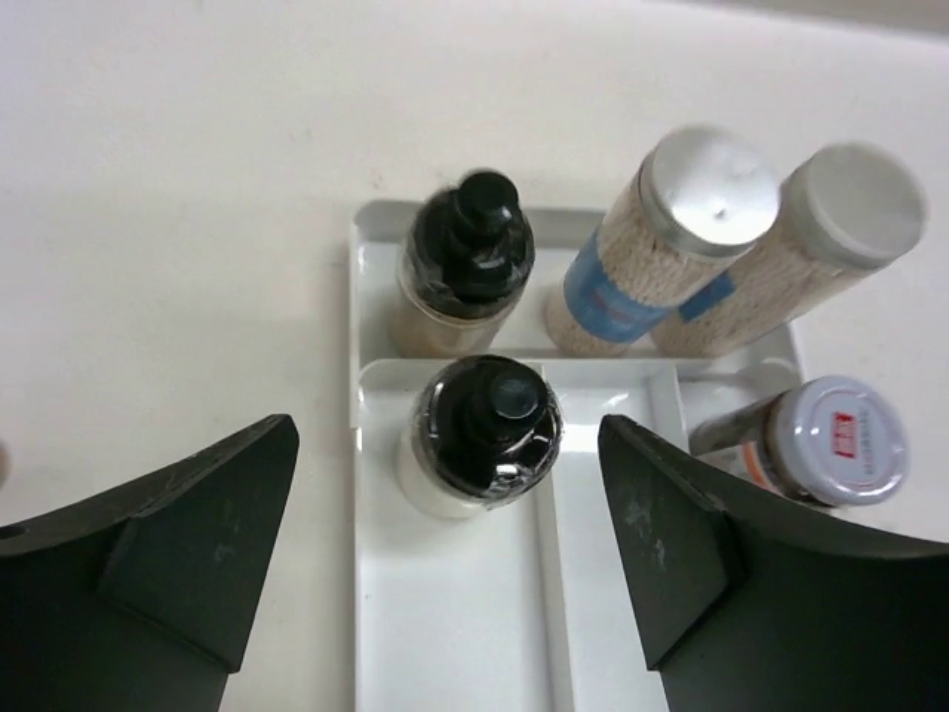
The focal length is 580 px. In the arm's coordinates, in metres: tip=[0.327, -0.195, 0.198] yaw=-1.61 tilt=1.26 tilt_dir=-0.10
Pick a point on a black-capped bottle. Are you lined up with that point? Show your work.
Black-capped bottle: at (466, 260)
Where the gripper would land if lowered straight down: (389, 514)
Gap right in the picture ≈ 0.019 m
Gap up in the picture ≈ 0.091 m
Picture right, in the arm's axes = (cos(yaw), sin(yaw)) = (cos(-1.61), sin(-1.61)) = (-0.039, -0.999)
Picture up, in the arm's axes = (-sin(yaw), cos(yaw)) = (0.999, -0.039)
Move = gap right * picture right + gap up * picture up = 0.019 * (-0.039, -0.999) + 0.091 * (0.999, -0.039) = (0.090, -0.023) m
Target = tip + move = (0.327, -0.195) + (0.090, -0.023) = (0.417, -0.218) m
Distance to move = sqrt(0.090^2 + (-0.023)^2) = 0.093 m
Lined up (within 0.02 m)? 0.093 >= 0.02, so no
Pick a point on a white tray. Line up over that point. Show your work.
White tray: at (496, 611)
Where the gripper would land if lowered straight down: (389, 514)
Gap right in the picture ≈ 0.060 m
Gap up in the picture ≈ -0.050 m
Picture right, in the arm's axes = (cos(yaw), sin(yaw)) = (cos(-1.61), sin(-1.61)) = (-0.039, -0.999)
Picture up, in the arm's axes = (-sin(yaw), cos(yaw)) = (0.999, -0.039)
Move = gap right * picture right + gap up * picture up = 0.060 * (-0.039, -0.999) + (-0.050) * (0.999, -0.039) = (-0.052, -0.058) m
Target = tip + move = (0.327, -0.195) + (-0.052, -0.058) = (0.275, -0.253) m
Distance to move = sqrt((-0.052)^2 + (-0.058)^2) = 0.078 m
Lined up already (within 0.02 m)? 0.078 >= 0.02, so no
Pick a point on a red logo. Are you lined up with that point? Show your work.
Red logo: at (845, 423)
Where the gripper would land if lowered straight down: (389, 514)
Gap right in the picture ≈ 0.204 m
Gap up in the picture ≈ 0.034 m
Picture right, in the arm's axes = (cos(yaw), sin(yaw)) = (cos(-1.61), sin(-1.61)) = (-0.039, -0.999)
Picture up, in the arm's axes = (-sin(yaw), cos(yaw)) = (0.999, -0.039)
Move = gap right * picture right + gap up * picture up = 0.204 * (-0.039, -0.999) + 0.034 * (0.999, -0.039) = (0.026, -0.205) m
Target = tip + move = (0.327, -0.195) + (0.026, -0.205) = (0.353, -0.400) m
Distance to move = sqrt(0.026^2 + (-0.205)^2) = 0.207 m
Lined up (within 0.02 m)? 0.207 >= 0.02, so no
